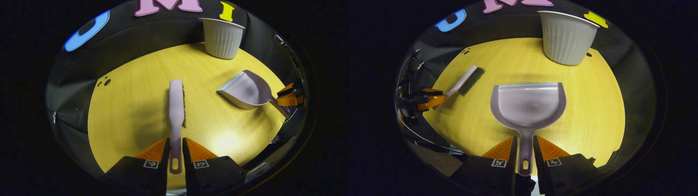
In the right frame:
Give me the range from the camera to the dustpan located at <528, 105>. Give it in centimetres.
23.6 centimetres

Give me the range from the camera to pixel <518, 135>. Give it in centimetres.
21.2 centimetres

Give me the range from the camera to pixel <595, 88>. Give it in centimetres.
23.9 centimetres

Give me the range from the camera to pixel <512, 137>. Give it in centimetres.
14.1 centimetres

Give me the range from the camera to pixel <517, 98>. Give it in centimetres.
24.4 centimetres

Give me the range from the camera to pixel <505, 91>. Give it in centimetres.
25.2 centimetres

